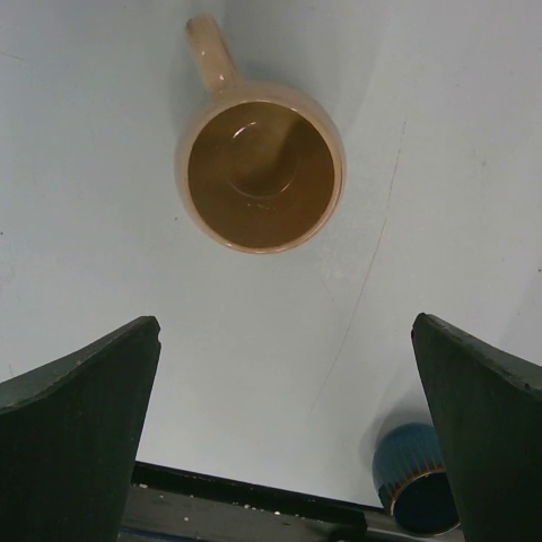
Relative to my gripper, is the tan mug on the left or the right? left
how far in front of the tool tip is the tan mug, along the approach
Measure in cm. Leave out the unit. 17.6
